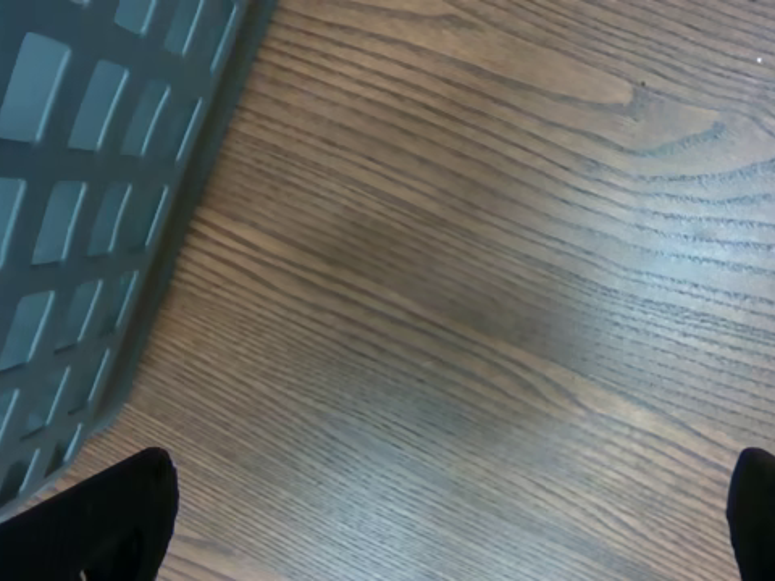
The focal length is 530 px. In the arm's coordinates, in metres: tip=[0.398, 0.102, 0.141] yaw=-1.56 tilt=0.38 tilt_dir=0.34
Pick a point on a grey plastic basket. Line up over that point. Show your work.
Grey plastic basket: pixel (81, 89)
Going straight down, the gripper lands at: (485, 334)
Offset right in the picture ≈ -0.106 m
Offset up in the picture ≈ 0.083 m
Picture right, in the arm's axes = (cos(yaw), sin(yaw)) = (cos(-1.56), sin(-1.56)) = (0.011, -1.000)
Picture up, in the arm's axes = (-sin(yaw), cos(yaw)) = (1.000, 0.011)
Move = offset right * picture right + offset up * picture up = -0.106 * (0.011, -1.000) + 0.083 * (1.000, 0.011) = (0.082, 0.107) m
Target = tip + move = (0.398, 0.102) + (0.082, 0.107) = (0.480, 0.209) m
Length of the move = sqrt(0.082^2 + 0.107^2) = 0.135 m
Lined up before the move (within 0.02 m)? 0.135 >= 0.02, so no
